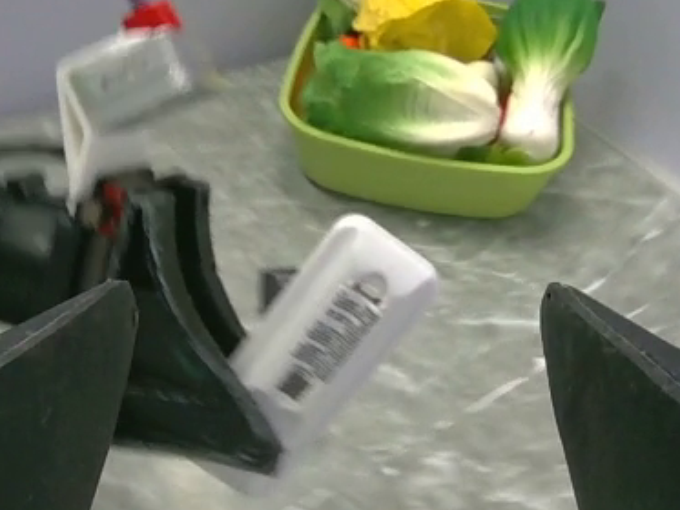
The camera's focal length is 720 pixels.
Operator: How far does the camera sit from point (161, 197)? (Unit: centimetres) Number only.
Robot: 27.2
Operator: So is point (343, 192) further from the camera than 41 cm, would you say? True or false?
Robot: True
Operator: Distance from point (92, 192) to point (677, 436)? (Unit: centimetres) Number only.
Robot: 23.0
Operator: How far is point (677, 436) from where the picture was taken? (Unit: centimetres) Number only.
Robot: 8.6
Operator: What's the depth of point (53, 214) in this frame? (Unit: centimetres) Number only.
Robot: 28.4
